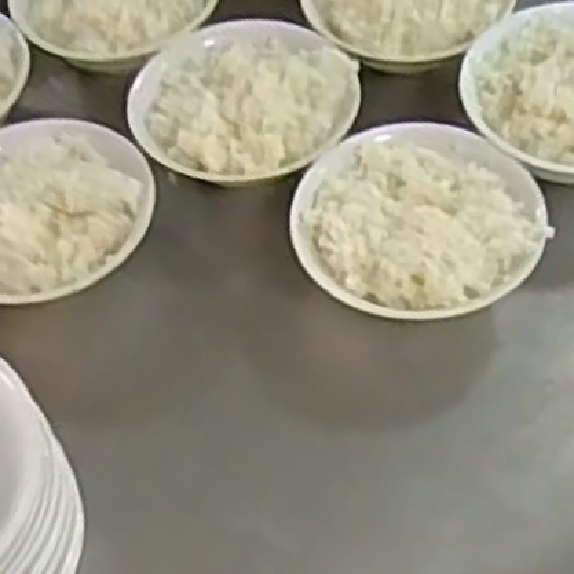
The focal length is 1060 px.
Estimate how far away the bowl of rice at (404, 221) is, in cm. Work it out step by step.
Edges: (288, 227), (554, 229)
Actual size ≈ 18.8 cm
Size in pixels = √((554 - 288)² + (229 - 227)²) = 266 px
Distance from the camera = focal length · actual size / size in pixels = 1060 · 18.8 / 266 = 74.9 cm
